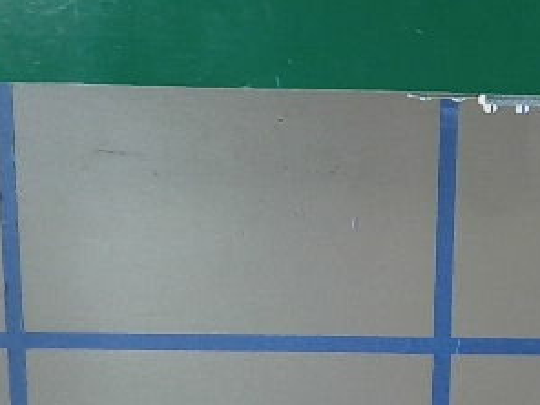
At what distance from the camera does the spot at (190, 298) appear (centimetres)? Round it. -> The spot at (190, 298) sits about 50 cm away.
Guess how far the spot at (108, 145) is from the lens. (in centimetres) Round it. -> It's about 49 cm away.
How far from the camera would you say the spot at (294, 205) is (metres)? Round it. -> About 0.48 m.
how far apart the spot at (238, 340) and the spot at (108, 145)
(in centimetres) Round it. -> I get 13 cm.
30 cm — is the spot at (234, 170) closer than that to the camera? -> nope
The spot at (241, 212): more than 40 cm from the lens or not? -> yep
